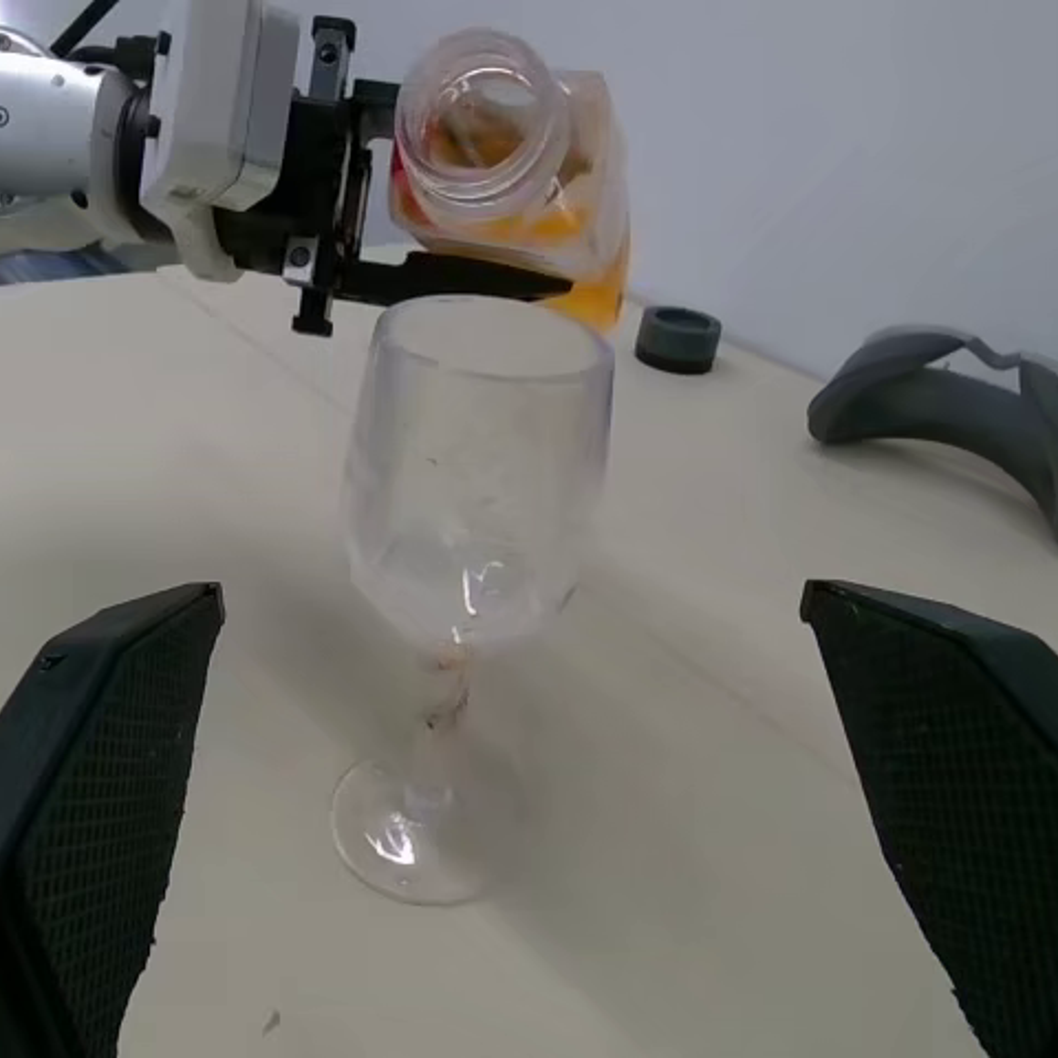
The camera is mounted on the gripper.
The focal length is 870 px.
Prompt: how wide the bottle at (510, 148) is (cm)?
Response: 5.1 cm

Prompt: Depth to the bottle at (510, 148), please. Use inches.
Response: 9.0 in

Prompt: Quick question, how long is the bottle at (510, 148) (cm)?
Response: 7.3 cm

